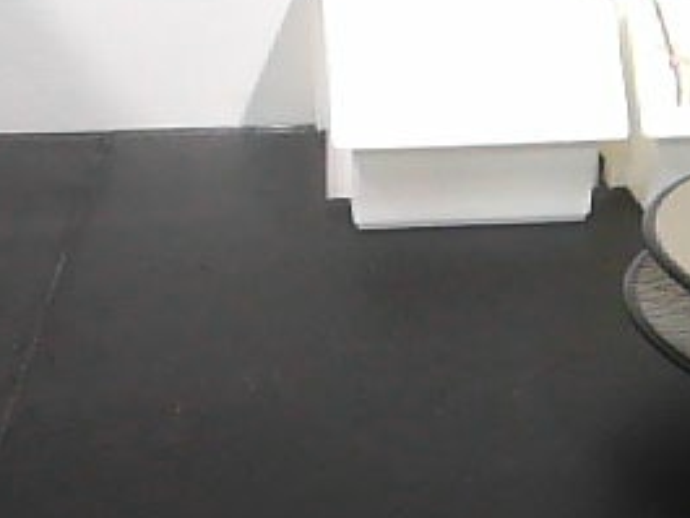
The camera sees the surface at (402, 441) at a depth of 0.499 metres.
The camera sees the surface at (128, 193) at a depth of 0.771 metres.
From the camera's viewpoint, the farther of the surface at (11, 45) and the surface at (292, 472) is the surface at (11, 45).
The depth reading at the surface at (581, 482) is 0.470 metres.
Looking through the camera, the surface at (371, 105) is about 0.675 metres away.
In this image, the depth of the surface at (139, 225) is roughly 0.725 metres.
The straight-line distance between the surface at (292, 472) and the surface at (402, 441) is 0.047 metres.
